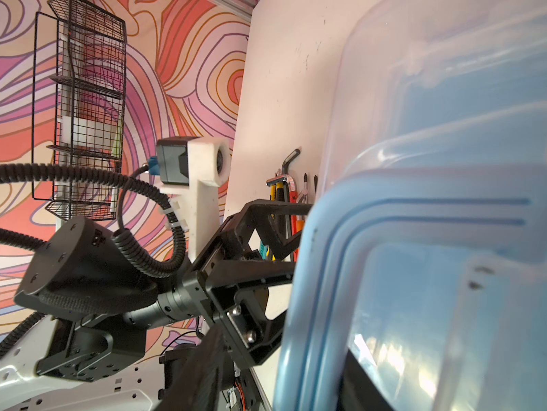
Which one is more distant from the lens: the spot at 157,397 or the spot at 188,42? the spot at 188,42
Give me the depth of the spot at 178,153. about 0.158 meters
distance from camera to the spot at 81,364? about 0.197 meters
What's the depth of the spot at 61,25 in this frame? about 0.458 meters
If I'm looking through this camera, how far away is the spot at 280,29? about 0.446 meters
